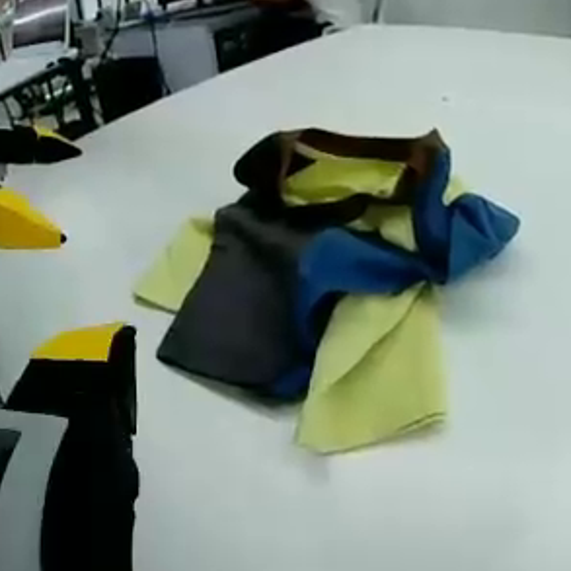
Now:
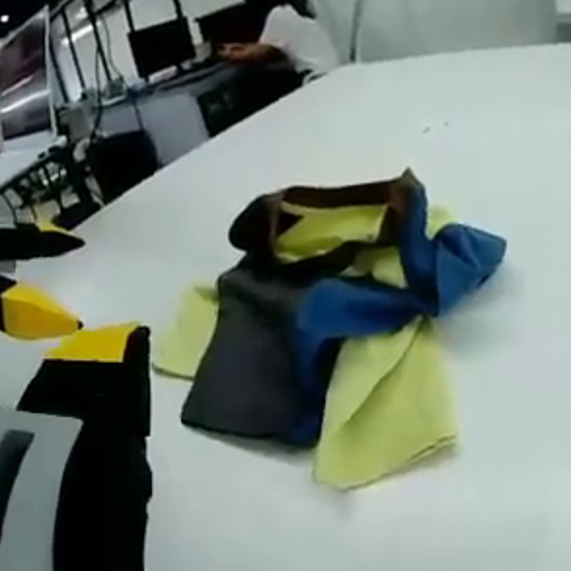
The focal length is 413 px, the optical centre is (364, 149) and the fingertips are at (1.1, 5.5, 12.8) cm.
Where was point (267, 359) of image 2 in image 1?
[261, 304]
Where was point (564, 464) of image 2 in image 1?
[552, 460]
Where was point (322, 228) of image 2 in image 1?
[333, 176]
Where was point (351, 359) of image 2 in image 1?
[348, 316]
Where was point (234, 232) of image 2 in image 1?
[240, 167]
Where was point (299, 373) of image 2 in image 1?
[294, 323]
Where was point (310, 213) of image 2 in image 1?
[324, 158]
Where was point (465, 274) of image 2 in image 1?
[479, 246]
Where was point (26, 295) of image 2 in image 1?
[9, 200]
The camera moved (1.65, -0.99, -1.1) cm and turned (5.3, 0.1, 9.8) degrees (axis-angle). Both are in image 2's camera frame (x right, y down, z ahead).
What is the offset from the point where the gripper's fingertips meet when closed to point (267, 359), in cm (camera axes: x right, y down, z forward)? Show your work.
Same point in image 1: (261, 304)
Lens distortion: too large to triangulate
Depth by eye ≈ 23.2 cm
Right of the camera ≈ -6.1 cm
Down from the camera ≈ 13.3 cm
Offset = (right, down, depth) − fingertips = (-6.1, 13.3, 23.2) − (1.1, 5.5, 12.8) = (-7.2, 7.8, 10.4) cm
Between the fingers? no
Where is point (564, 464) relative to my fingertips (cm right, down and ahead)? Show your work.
Same point in image 1: (552, 460)
Lens distortion: too large to triangulate
Depth by eye ≈ 13.5 cm
Right of the camera ≈ 9.5 cm
Down from the camera ≈ 15.0 cm
Offset = (right, down, depth) − fingertips = (9.5, 15.0, 13.5) − (1.1, 5.5, 12.8) = (8.4, 9.5, 0.7) cm
Between the fingers? no
